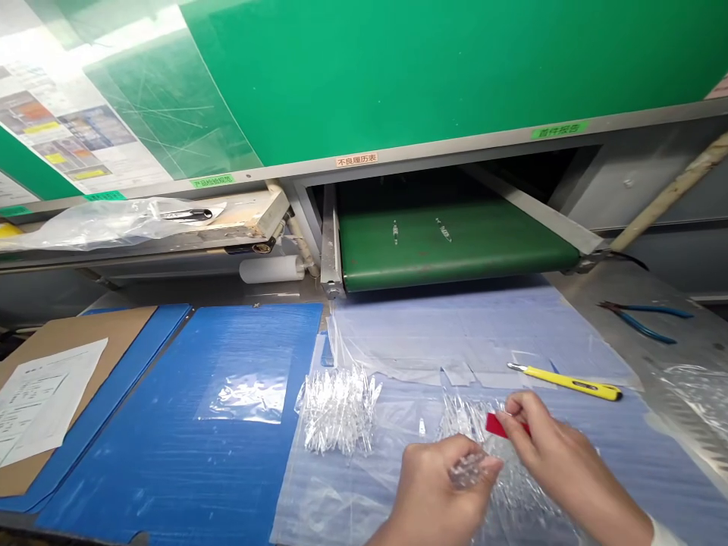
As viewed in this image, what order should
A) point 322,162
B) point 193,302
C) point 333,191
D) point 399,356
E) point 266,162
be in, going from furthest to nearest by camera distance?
1. point 333,191
2. point 193,302
3. point 266,162
4. point 399,356
5. point 322,162

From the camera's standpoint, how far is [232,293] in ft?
2.177

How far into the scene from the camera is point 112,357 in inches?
19.96

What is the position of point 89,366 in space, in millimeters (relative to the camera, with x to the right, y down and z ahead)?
(-653, 295, 488)

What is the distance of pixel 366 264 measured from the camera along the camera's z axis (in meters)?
0.493

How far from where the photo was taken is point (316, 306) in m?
0.584

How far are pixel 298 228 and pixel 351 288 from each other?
0.231 metres

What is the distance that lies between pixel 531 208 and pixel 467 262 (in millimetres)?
236

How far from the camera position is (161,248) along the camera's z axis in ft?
1.249

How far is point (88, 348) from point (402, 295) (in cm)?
82.4

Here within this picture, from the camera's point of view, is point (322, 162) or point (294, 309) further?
point (294, 309)

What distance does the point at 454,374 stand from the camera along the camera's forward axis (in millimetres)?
425

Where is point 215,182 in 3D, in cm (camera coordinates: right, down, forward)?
(-28.0, -22.7, 42.2)

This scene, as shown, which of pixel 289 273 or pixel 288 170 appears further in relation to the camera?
pixel 289 273

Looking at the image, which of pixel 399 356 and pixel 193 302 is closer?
pixel 399 356

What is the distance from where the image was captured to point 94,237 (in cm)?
33.3

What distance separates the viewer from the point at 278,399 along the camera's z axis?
41.1 cm

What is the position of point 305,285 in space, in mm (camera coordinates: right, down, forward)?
(-163, 46, 643)

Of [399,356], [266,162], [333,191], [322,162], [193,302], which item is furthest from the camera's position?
[333,191]

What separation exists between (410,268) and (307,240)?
278 mm

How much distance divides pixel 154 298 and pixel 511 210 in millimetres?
1065

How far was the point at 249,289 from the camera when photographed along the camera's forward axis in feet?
2.203

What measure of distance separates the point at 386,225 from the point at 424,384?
1.474 feet
